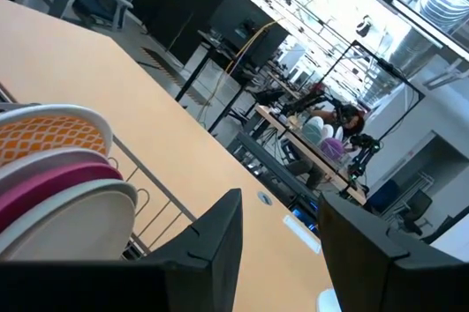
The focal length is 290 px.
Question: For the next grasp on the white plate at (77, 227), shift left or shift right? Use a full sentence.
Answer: To line up with the white plate at (77, 227), the gripper must shift left.

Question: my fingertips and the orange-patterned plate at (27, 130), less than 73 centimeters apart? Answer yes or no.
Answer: yes

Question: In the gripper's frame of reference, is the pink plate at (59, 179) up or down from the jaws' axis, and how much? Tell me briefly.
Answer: Go 7 centimeters down.

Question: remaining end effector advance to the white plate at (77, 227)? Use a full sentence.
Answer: Looking down the gripper's axis, the fingertips are behind the white plate at (77, 227) by 16 centimeters.

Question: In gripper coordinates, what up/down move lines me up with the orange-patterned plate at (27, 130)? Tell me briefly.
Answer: Move 3 centimeters down.

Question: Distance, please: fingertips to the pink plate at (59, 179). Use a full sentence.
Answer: From the fingertips, the distance to the pink plate at (59, 179) comes to 27 centimeters.

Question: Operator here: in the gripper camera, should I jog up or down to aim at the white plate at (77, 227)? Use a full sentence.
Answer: To point right at the white plate at (77, 227), the image-frame shift for the gripper is down.

